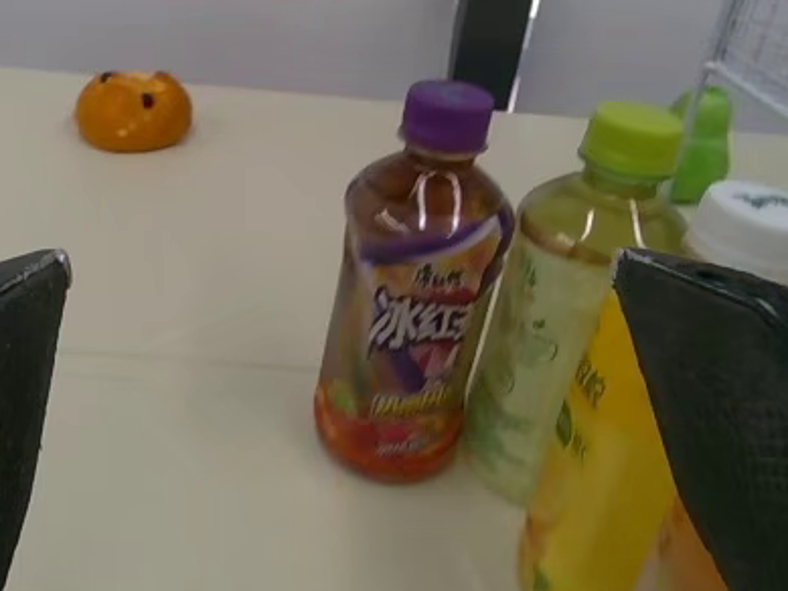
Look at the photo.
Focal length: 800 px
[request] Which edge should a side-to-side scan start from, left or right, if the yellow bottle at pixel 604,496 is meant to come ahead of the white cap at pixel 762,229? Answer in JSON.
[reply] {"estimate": "left"}
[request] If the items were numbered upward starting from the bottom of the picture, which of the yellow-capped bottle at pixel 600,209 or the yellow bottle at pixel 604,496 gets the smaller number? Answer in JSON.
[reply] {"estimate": "the yellow bottle"}
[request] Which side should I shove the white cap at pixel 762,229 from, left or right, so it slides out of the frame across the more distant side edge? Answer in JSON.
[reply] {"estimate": "right"}
